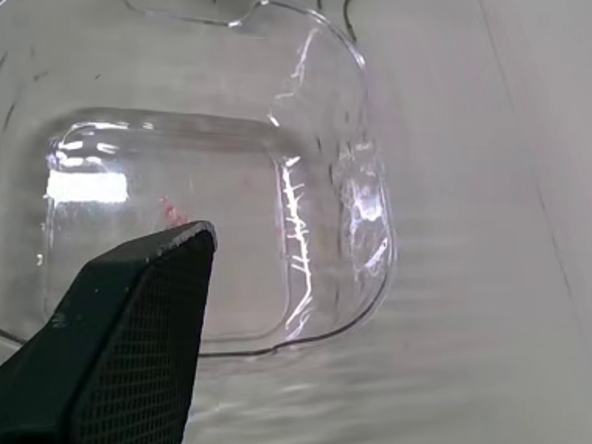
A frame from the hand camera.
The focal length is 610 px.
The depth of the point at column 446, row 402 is 28.9 centimeters.
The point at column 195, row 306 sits 9.5 centimeters from the camera.
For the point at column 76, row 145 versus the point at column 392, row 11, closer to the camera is the point at column 76, row 145.
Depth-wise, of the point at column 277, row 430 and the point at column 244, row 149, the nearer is the point at column 277, row 430.
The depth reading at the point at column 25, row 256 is 26.9 centimeters.
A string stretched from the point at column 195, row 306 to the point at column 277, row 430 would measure 18.7 centimeters.
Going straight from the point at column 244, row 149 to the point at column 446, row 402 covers 16.1 centimeters.
